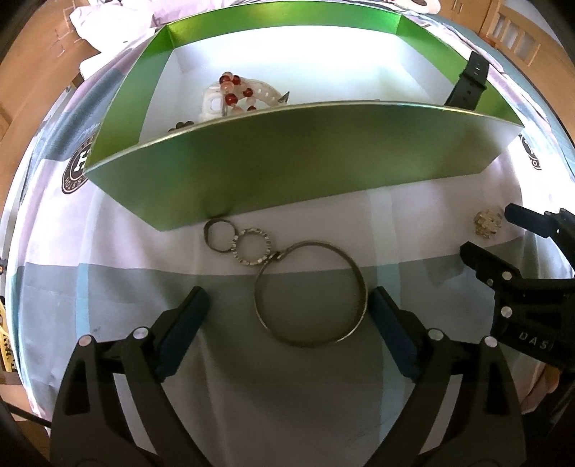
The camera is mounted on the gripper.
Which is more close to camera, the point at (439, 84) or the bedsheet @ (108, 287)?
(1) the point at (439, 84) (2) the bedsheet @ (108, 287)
(2)
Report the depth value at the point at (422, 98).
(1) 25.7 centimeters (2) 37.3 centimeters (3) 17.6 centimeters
(3)
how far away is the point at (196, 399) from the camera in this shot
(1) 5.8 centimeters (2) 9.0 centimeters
(2)
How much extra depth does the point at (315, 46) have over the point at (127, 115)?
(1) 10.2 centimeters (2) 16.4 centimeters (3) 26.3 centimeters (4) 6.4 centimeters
(1)
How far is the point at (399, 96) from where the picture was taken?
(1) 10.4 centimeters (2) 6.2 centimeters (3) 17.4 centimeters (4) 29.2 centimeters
(3)
